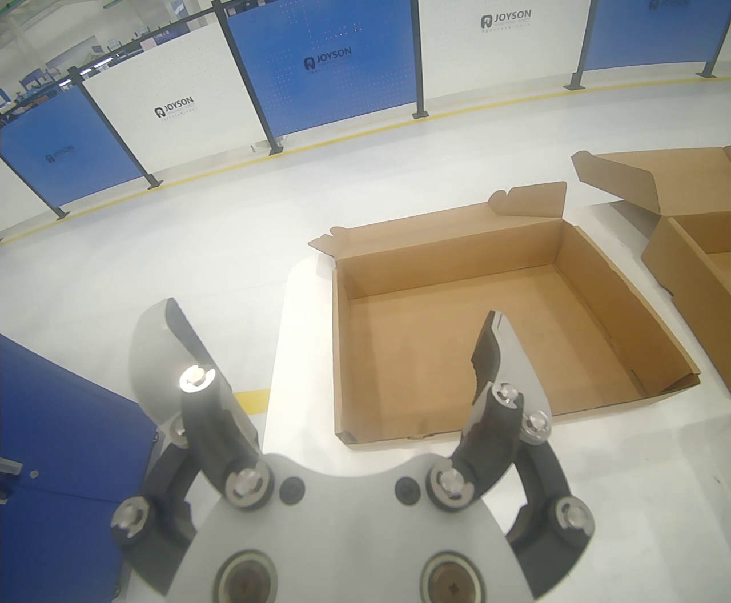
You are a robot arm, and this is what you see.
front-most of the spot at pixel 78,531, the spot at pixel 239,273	The spot at pixel 78,531.
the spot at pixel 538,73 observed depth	7.8 ft.
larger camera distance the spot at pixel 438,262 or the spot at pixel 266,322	The spot at pixel 266,322.
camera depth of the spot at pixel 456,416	0.9 ft.
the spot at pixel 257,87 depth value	7.7 ft.
